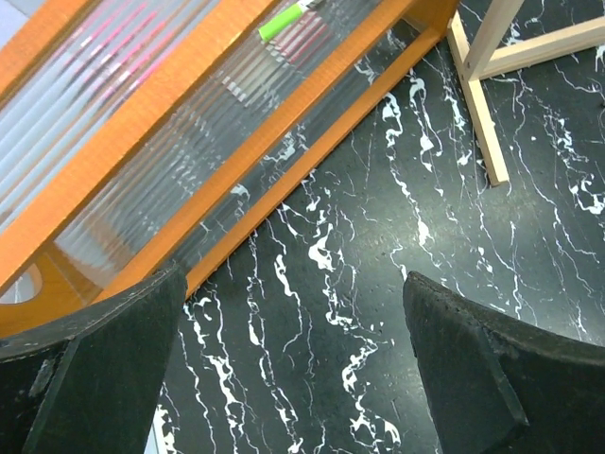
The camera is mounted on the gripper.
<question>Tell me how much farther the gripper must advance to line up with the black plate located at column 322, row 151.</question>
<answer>Not in frame</answer>
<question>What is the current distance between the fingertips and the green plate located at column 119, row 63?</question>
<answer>No green plate visible</answer>
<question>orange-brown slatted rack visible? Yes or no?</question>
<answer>Yes</answer>
